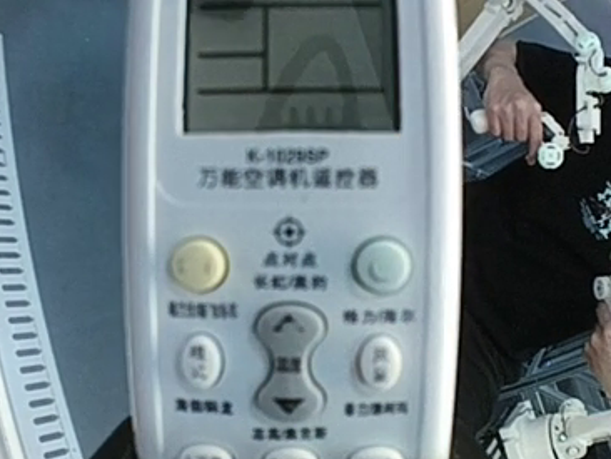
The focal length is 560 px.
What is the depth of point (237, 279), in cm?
7.4
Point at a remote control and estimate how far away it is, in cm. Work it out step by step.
Position in the image: (294, 181)
Edges: (126, 208), (459, 208)
Span in the image = 459 − 126 = 333 px
Real span ≈ 4.6 cm
Depth = focal length × real span / span in the image = 560 × 4.6 / 333 = 7.7 cm
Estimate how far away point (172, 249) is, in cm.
7.5
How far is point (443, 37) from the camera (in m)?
0.07
